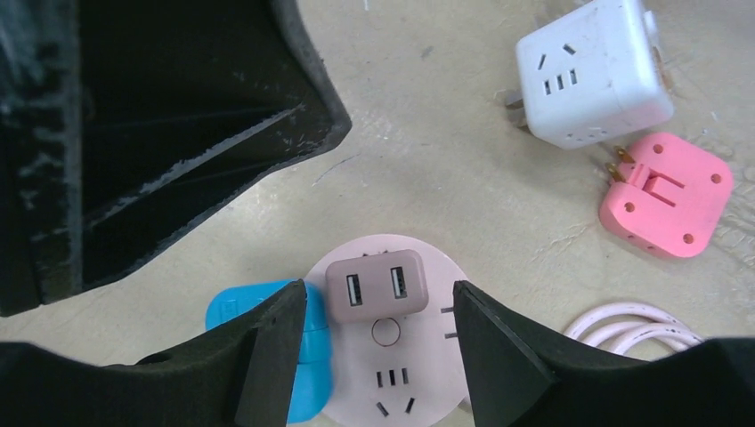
Is the white cube adapter at pixel (596, 97) at a distance of less than 4 inches from the tips of the gripper fingers? (yes/no)
Answer: No.
What's the spacing between the jaw tips and the pink square plug at pixel (669, 191) in inches? Leave out the unit.
Answer: 7.2
